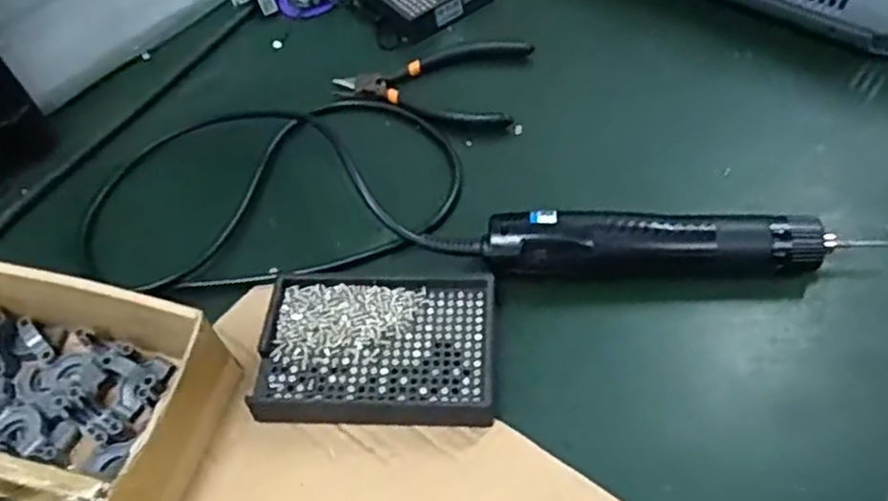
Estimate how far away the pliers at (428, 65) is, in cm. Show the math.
Edge pixels: (331, 81), (534, 48)
Actual size parallel to the image plane ≈ 16.3 cm
Size in pixels = √((534 − 331)² + (81 − 48)²) = 206 px
Focal length ≈ 710 px
Depth = focal length × actual size / size in pixels = 710 × 16.3 / 206 = 56.2 cm
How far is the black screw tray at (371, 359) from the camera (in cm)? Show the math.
Edge pixels: (257, 350), (493, 350)
Actual size parallel to the image plane ≈ 13.9 cm
Size in pixels = 493 − 257 = 236 px
Depth = focal length × actual size / size in pixels = 710 × 13.9 / 236 = 41.8 cm
